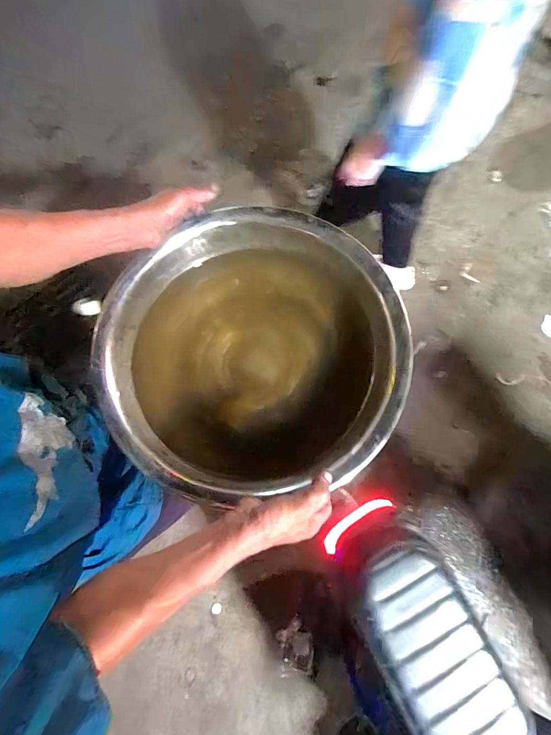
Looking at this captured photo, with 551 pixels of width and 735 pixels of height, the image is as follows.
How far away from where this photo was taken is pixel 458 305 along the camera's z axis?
1.441 metres

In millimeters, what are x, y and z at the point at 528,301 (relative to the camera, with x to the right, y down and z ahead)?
(1069, -279, 1450)

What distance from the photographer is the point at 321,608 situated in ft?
3.566

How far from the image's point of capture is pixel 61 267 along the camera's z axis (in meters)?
0.421

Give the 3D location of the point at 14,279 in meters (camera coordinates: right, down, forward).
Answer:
(-0.306, -0.102, 0.401)

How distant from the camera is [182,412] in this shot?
61.4cm

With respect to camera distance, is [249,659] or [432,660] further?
[249,659]

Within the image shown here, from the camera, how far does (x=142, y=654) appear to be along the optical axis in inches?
42.84

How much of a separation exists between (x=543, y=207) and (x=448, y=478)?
1.409 meters

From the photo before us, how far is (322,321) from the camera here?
0.617m

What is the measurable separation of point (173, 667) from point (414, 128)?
155.0 cm

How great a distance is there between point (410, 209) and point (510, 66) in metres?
0.548

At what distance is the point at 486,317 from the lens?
1434 millimetres

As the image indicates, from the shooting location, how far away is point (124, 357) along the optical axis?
0.510 metres

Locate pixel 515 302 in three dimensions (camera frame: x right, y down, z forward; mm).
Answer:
(1012, -274, 1446)

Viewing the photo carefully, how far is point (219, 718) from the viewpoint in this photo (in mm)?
985

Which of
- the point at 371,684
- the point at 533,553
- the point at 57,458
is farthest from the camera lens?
the point at 533,553

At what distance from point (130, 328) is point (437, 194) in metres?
1.715

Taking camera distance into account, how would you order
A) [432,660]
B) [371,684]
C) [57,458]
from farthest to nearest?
[371,684] → [432,660] → [57,458]

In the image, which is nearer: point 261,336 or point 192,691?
point 261,336

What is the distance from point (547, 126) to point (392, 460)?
1.955 metres

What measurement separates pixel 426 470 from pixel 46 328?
124.4 centimetres
